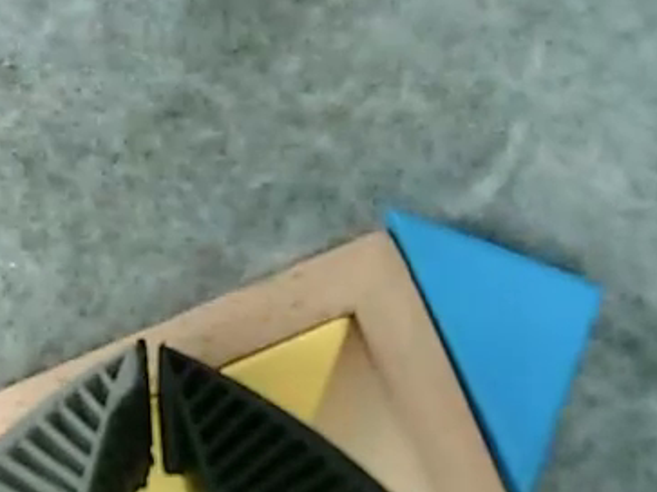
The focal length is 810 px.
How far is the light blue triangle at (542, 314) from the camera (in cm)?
11.0
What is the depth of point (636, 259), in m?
0.116
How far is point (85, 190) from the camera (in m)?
0.124
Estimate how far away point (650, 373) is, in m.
0.116
